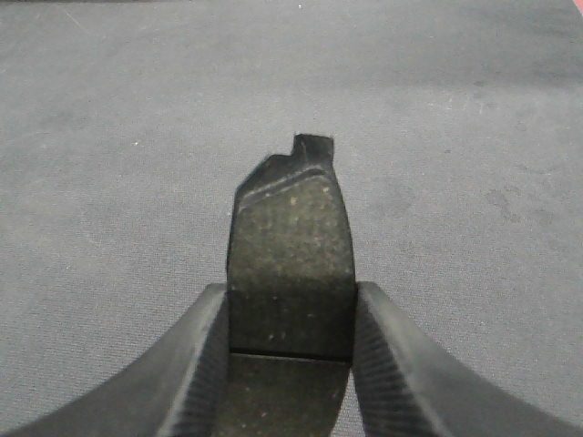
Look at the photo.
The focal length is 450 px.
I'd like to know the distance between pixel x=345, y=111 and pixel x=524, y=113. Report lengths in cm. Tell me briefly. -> The vector from pixel x=345, y=111 to pixel x=524, y=113 has a length of 21 centimeters.
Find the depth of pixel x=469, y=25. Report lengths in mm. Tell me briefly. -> Along the camera's viewing axis, pixel x=469, y=25 is 705 millimeters out.
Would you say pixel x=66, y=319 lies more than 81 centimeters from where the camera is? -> Nope.
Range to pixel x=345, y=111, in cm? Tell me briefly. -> Pixel x=345, y=111 is at a depth of 57 centimeters.
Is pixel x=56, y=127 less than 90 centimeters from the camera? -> Yep.
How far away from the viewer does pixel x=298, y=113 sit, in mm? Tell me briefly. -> The z-distance from the camera to pixel x=298, y=113 is 579 millimeters.
